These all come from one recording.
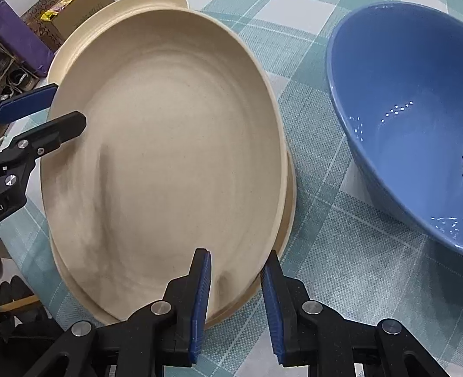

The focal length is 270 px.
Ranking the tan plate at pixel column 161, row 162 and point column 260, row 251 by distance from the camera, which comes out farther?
tan plate at pixel column 161, row 162
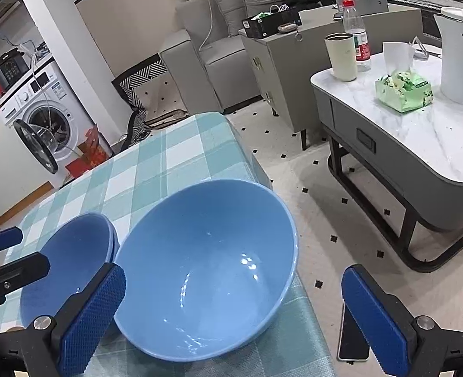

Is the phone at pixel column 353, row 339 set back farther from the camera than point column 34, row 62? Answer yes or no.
no
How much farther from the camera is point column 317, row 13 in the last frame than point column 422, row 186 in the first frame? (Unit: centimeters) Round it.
75
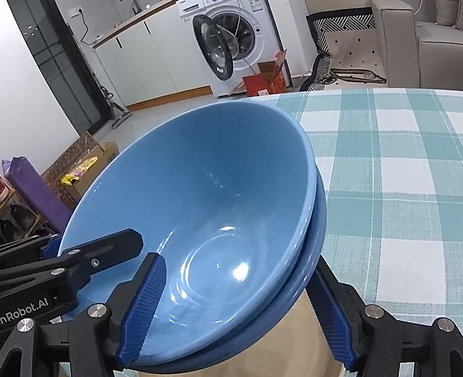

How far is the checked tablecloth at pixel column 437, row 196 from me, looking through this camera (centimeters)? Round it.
26
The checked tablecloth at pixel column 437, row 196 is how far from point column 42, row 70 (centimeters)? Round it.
276
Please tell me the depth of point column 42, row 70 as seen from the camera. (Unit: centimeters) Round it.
180
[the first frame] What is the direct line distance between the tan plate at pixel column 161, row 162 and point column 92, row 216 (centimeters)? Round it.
8
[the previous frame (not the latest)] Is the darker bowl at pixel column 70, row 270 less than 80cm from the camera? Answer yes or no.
yes
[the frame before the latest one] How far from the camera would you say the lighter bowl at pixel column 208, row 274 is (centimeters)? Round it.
26
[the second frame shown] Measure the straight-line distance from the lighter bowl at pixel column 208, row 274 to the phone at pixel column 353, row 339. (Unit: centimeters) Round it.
49
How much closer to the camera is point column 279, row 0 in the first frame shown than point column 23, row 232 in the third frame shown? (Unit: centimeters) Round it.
85
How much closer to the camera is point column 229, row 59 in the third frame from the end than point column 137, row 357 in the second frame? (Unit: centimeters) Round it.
10
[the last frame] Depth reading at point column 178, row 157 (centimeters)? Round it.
20
